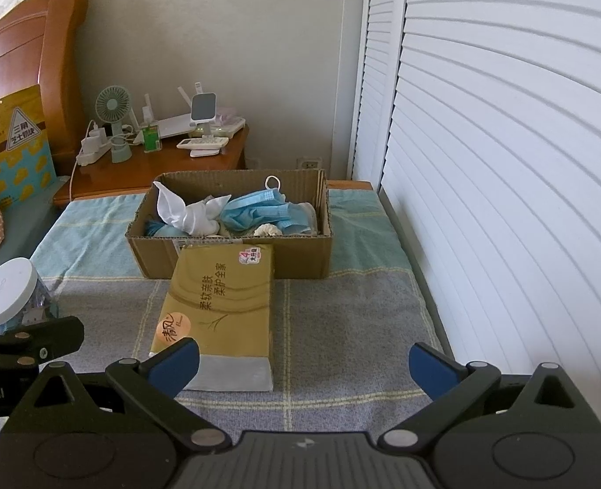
When you look at this picture and think about how far things are from the camera, which would you say is nearer, pixel <379, 158> or pixel <36, 278>?
Answer:
Pixel <36, 278> is nearer.
How much distance separates the camera from pixel <257, 412>?
Answer:
Close to 24.1 cm.
Can you tell me whether pixel <364, 231> or pixel <515, 335> is closer to the camera?
Answer:
Pixel <515, 335>, it seems.
Depth to pixel <369, 130>, please.
Answer:
Pixel <369, 130> sits about 77.4 cm away.
Depth estimate for pixel <417, 399>, please.
Answer:
About 24.7 cm.
What distance is there between pixel <369, 130> and pixel <257, 412>?
Answer:
It's about 71.2 cm.
